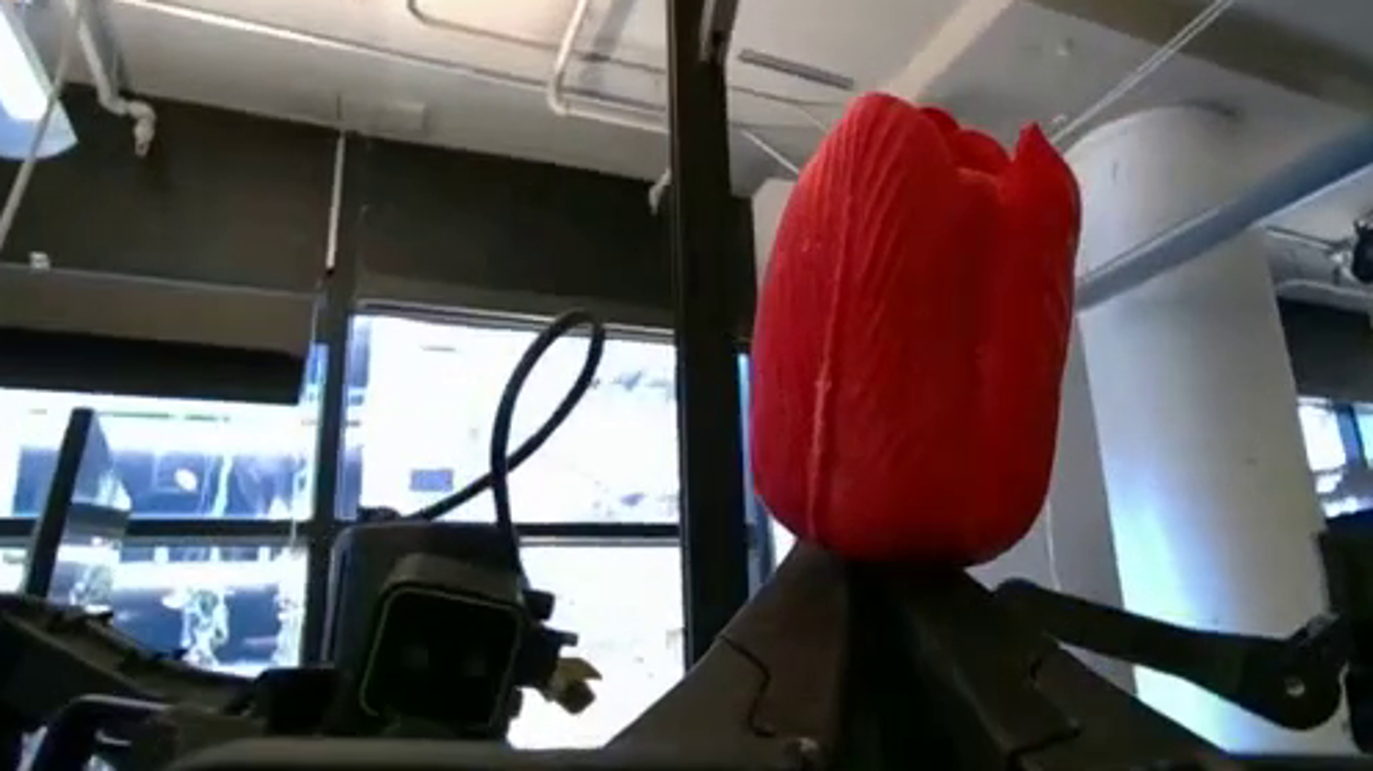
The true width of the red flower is 3.3 cm.
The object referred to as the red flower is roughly 4.8 cm long.
